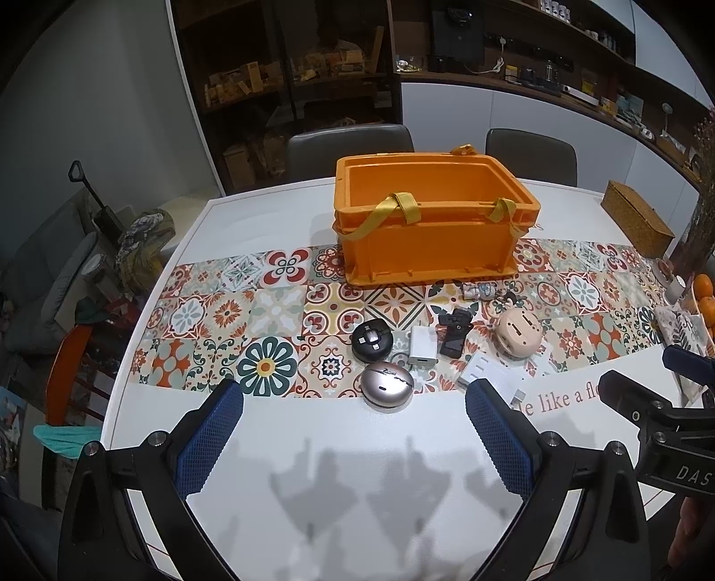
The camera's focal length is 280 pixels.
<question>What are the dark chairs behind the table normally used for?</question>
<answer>Sitting on.</answer>
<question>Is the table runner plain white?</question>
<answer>No, it's patterned.</answer>
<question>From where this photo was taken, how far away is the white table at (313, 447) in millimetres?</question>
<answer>Roughly 288 mm.</answer>
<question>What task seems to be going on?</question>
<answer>Grippers seem to be about to sort small items on a table, perhaps into a bin.</answer>
